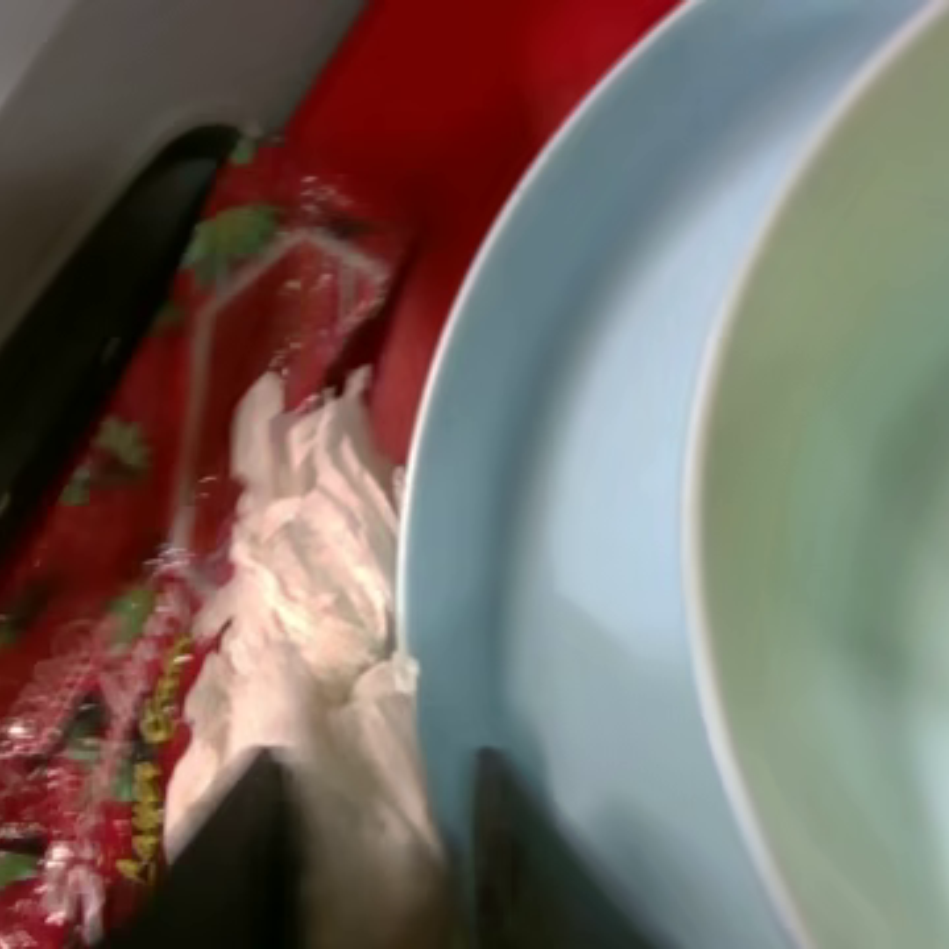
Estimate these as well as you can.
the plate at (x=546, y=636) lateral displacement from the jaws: 0.9 inches right
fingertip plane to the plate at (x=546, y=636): 0.7 inches
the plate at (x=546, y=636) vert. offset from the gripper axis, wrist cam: 0.3 inches up
